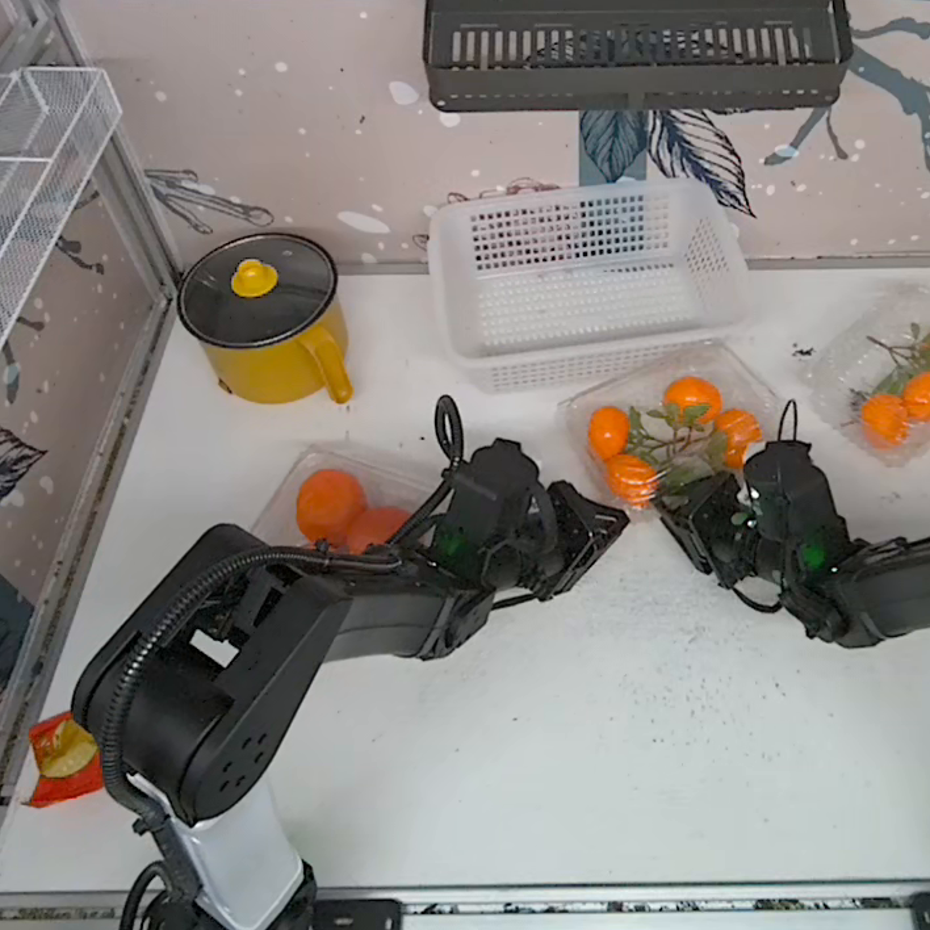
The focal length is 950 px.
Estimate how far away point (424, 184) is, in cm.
118.7
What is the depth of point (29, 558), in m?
0.982
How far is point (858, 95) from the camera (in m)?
1.086
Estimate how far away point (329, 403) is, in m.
1.060
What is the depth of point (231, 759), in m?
0.472
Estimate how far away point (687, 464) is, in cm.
102.0
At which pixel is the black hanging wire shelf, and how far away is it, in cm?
(493, 45), 95.6 cm
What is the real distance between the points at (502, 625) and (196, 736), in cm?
48.0
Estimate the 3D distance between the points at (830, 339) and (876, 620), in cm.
45.9
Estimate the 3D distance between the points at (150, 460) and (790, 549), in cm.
73.0
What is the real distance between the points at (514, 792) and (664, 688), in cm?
16.2
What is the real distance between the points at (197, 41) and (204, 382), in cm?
37.9
